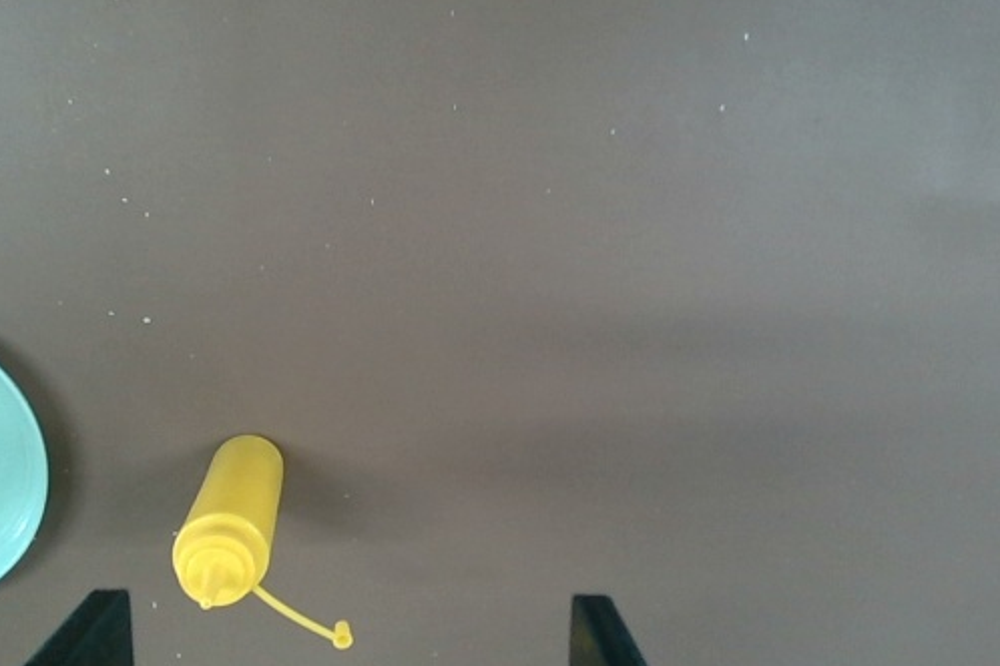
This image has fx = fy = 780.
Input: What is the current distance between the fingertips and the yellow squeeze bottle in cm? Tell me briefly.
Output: 23.6 cm away.
